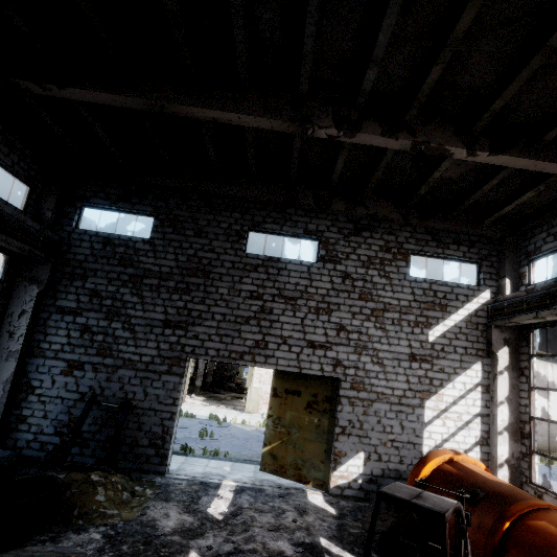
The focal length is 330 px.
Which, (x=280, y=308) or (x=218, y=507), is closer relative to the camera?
(x=218, y=507)

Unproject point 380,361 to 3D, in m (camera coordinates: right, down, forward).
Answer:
(3.74, 3.03, 11.91)

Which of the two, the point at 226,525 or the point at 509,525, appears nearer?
the point at 509,525

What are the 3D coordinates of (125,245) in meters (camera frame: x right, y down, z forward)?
(-5.68, -1.21, 12.79)

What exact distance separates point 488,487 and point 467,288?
25.0 ft

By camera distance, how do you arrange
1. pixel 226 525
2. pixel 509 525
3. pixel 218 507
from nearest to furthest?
pixel 509 525 < pixel 226 525 < pixel 218 507

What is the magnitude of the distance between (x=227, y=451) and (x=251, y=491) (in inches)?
200

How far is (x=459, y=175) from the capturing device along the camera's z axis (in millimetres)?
10939

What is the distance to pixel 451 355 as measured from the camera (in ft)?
39.4

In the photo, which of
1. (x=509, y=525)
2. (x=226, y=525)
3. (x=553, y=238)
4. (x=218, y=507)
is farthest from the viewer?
(x=553, y=238)

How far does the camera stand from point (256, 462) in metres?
14.8

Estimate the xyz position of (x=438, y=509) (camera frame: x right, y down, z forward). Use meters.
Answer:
(2.33, 3.37, 4.62)

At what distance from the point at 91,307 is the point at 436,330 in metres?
12.6

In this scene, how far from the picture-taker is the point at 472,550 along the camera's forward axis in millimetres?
6128

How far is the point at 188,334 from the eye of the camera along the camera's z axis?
1202 cm

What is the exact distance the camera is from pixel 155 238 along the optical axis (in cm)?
1287

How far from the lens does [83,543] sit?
22.1 ft

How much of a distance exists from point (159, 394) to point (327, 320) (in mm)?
6459

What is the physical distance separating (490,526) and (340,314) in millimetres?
7388

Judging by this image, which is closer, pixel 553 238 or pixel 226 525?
pixel 226 525

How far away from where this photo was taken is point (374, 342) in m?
12.1

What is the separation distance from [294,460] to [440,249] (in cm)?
981

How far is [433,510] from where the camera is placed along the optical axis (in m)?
4.56
